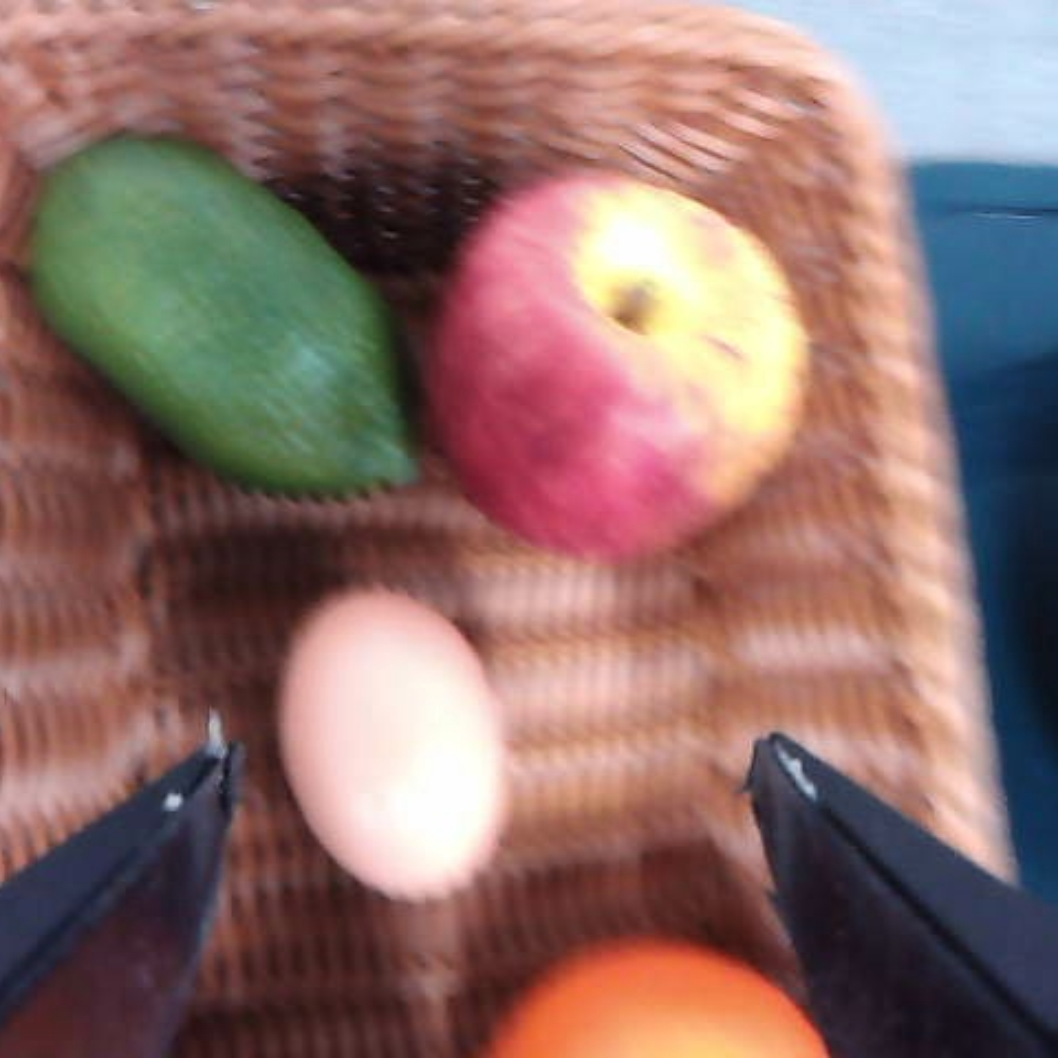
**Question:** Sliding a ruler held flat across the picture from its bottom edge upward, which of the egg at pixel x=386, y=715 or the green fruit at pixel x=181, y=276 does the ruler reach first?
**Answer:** the egg

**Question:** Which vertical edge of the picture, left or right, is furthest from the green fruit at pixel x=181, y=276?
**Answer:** right

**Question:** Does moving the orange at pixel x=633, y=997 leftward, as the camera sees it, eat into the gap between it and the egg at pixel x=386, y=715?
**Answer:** yes

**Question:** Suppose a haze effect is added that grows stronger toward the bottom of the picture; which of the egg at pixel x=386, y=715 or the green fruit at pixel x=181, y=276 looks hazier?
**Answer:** the egg

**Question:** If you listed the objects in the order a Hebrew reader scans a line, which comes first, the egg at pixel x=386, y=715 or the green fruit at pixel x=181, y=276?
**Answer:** the egg

